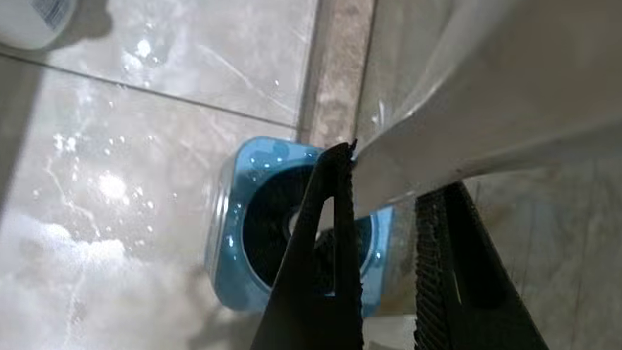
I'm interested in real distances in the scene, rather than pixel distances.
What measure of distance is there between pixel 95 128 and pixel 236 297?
22.9 centimetres

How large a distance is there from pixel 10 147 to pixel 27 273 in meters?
0.10

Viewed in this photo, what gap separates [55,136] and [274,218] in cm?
23.5

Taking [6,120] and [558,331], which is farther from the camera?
[558,331]

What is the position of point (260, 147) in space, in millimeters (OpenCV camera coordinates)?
(-29, -16, 266)

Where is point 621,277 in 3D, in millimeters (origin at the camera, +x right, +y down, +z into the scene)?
(391, 129, 540)

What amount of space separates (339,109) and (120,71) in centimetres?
19.6

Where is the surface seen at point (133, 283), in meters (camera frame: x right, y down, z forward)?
(-0.155, 0.095, 0.403)

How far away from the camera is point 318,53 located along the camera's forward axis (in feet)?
1.43

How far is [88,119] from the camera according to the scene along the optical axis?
400 mm

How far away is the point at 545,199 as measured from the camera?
51.2 centimetres

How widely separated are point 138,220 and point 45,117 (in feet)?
0.37

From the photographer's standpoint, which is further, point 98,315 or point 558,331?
point 558,331

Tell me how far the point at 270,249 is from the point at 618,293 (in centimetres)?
50.0

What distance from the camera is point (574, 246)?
0.52m

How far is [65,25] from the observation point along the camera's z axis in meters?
0.39

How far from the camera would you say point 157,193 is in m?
0.41

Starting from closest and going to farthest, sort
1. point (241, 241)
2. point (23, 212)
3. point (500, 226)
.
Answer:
point (241, 241) < point (23, 212) < point (500, 226)

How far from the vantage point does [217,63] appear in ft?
1.43

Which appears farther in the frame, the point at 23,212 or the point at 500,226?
the point at 500,226

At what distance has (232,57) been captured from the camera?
1.439 ft

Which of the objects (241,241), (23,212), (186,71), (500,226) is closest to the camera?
(241,241)

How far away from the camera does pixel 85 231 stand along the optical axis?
15.52 inches
